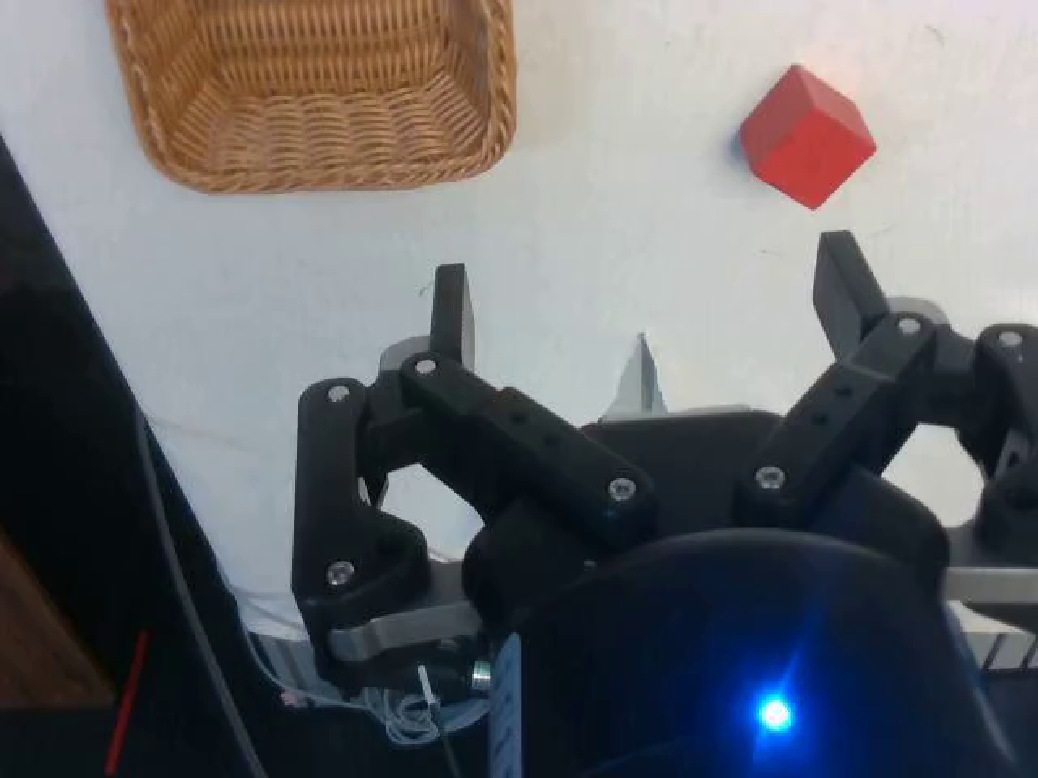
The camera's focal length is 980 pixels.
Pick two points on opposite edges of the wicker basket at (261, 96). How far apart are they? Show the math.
Physical size ~ 19.0 cm
Edge pixels: (128, 96), (513, 96)
Apparent size = 513 - 128 = 385 px
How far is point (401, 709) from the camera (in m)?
1.033
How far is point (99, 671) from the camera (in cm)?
106.7
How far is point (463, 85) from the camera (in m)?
0.532
